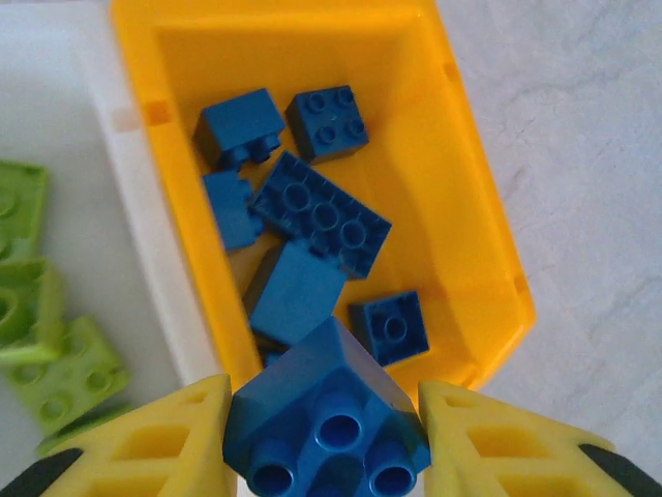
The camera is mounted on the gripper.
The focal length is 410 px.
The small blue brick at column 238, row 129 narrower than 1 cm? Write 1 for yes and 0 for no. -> 0
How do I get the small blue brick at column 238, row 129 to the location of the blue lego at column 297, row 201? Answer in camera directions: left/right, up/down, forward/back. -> Right: 2.3 cm, down: 2.7 cm, forward: 2.1 cm.
